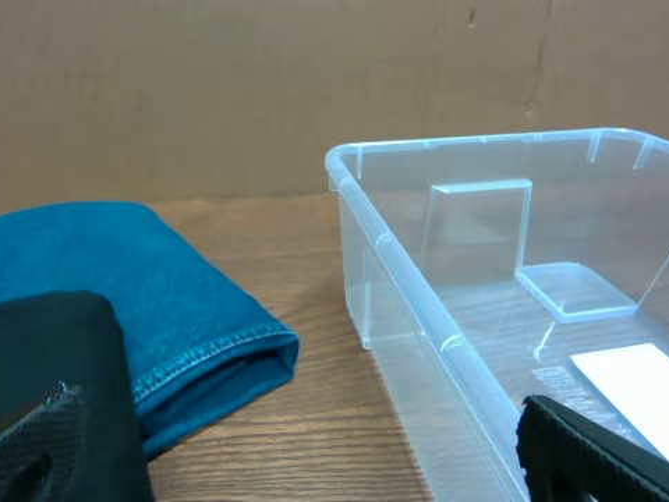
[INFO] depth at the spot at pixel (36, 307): 9.1 in.
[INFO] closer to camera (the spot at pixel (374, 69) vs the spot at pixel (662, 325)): The spot at pixel (662, 325).
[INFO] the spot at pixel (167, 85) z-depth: 21.2 in.
